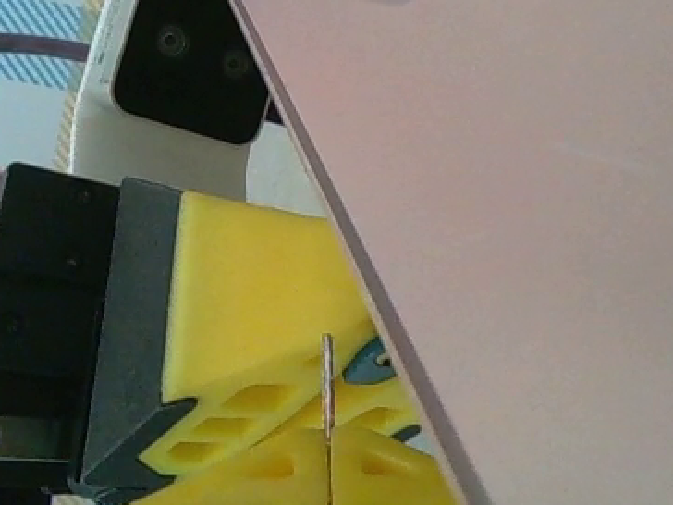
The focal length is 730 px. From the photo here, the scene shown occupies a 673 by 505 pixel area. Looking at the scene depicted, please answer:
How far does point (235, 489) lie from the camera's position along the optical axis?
76mm

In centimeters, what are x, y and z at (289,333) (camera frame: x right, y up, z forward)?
(-0.7, -1.2, 11.0)

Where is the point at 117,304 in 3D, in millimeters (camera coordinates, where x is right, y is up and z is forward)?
(-41, -10, 137)

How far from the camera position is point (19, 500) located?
24.3 cm

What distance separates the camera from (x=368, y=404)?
12.5 centimetres

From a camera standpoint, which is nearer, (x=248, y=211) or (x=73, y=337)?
(x=248, y=211)

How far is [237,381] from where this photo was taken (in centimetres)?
11.2

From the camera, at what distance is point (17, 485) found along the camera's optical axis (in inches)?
6.25

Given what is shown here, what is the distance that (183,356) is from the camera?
0.11m

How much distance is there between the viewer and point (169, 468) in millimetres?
135

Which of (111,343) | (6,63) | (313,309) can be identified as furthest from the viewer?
(6,63)

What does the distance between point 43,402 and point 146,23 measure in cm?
8.9

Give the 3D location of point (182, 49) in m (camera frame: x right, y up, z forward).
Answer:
(-0.038, 0.050, 0.173)

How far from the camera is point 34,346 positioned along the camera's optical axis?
15.4cm

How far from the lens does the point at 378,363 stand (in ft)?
0.37

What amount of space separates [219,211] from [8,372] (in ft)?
0.22

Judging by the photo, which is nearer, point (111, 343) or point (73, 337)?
point (111, 343)

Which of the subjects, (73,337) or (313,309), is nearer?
(313,309)

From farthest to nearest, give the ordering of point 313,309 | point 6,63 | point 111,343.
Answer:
point 6,63 > point 111,343 > point 313,309

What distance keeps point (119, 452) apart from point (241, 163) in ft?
0.29

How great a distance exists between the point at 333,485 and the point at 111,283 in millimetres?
80

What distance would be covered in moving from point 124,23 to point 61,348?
7.6 cm

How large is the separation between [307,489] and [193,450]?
6.2 cm
